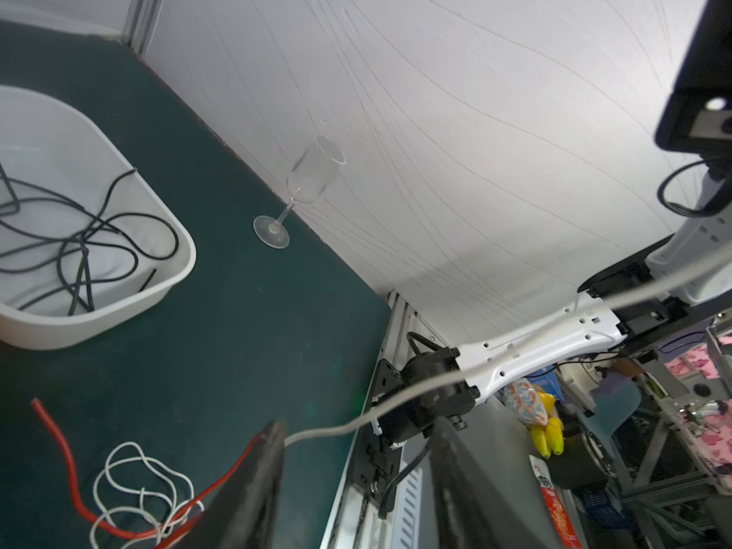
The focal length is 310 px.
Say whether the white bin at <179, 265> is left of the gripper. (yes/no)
yes
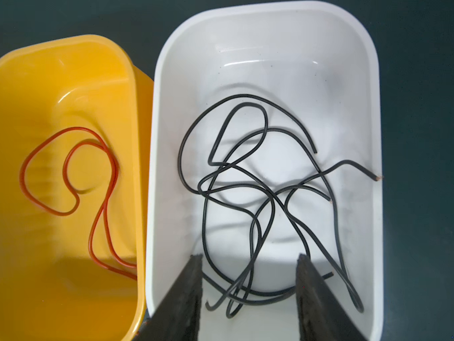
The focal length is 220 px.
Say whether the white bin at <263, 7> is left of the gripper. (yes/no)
no
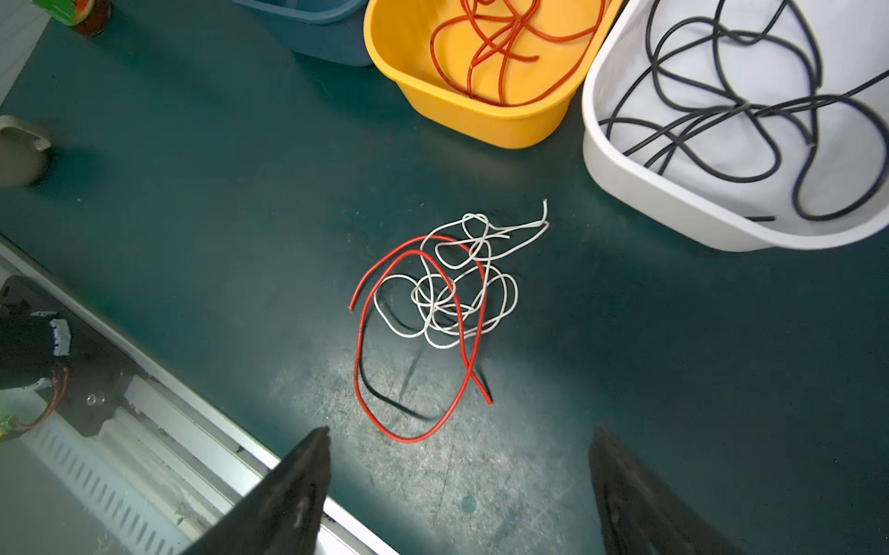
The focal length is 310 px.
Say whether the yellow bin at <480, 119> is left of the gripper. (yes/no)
no
